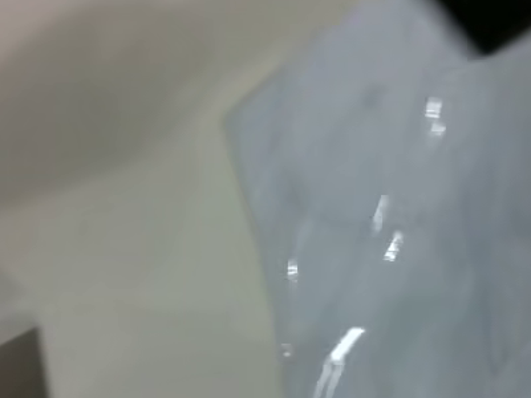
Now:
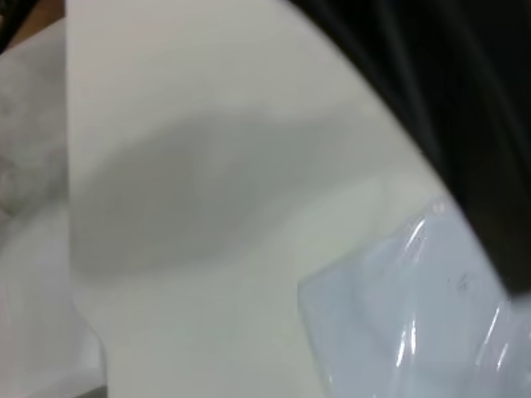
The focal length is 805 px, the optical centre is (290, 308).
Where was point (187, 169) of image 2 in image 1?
[103, 92]
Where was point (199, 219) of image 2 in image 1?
[124, 151]
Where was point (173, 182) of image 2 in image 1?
[88, 108]
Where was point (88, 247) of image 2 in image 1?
[1, 191]
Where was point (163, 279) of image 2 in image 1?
[92, 223]
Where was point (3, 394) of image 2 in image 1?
out of view
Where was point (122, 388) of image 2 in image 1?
[61, 350]
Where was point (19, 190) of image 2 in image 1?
out of view
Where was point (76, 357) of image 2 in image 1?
[8, 295]
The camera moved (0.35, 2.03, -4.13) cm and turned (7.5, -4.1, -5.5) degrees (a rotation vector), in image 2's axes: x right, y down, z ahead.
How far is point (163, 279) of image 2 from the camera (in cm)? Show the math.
Match in image 1: (92, 223)
Lens distortion: small
With the camera's turn undone = (92, 223) rotated by (-7.5, 4.1, 5.5) degrees = (157, 314)
Parallax in y = 314 - 279 = 35 px
Pixels from centre = 314 - 308 = 6 px
Depth = (focal length * move down - pixels from centre * move ahead) / parallax = (805 * 2.03 - 6 * (-4.13)) / 35 = (1634.15 - (-24.78)) / 35 = 1658.93 / 35 = 47.4 cm
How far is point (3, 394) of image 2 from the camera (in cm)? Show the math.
Match in image 1: out of view, so can't triangulate
Depth by eye: about 101.8 cm
